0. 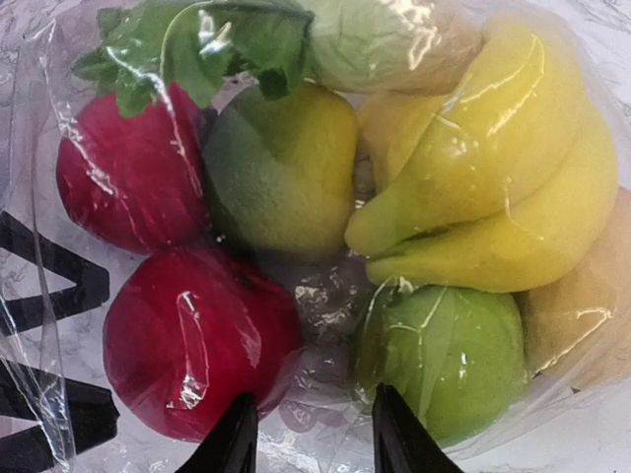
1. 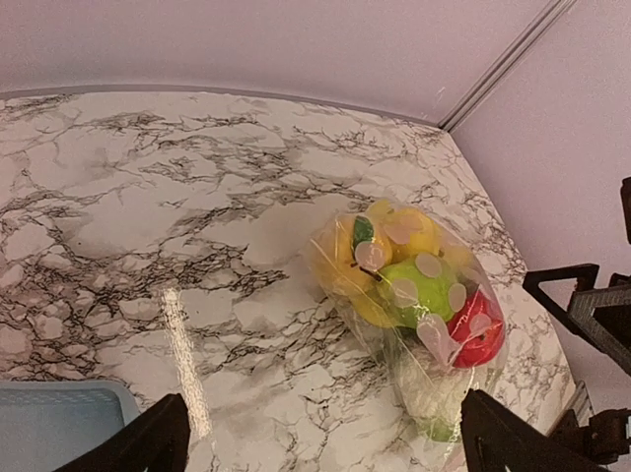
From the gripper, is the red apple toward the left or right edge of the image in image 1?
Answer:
Right
